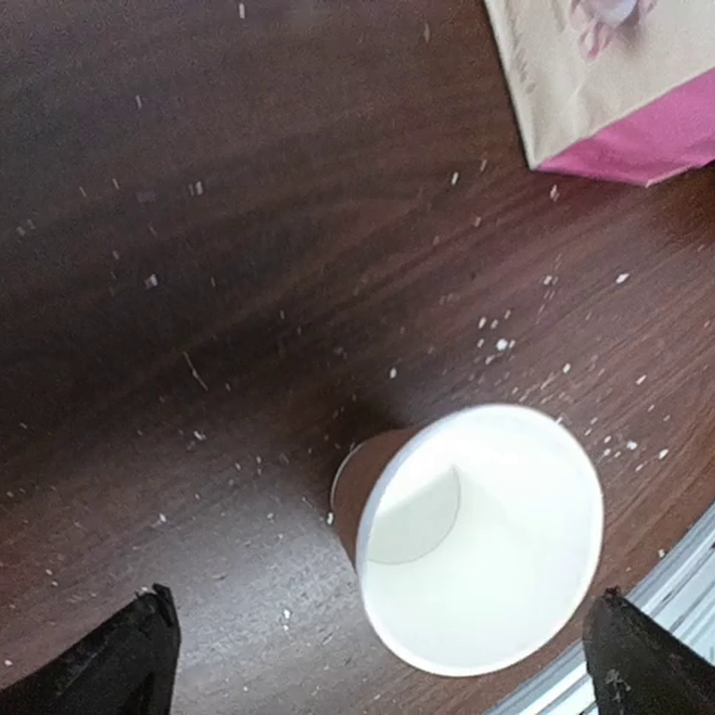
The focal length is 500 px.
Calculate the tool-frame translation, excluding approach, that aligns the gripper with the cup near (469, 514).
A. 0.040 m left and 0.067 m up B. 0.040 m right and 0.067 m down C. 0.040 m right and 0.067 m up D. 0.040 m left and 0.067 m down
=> B
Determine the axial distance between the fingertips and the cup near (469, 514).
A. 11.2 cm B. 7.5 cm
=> A
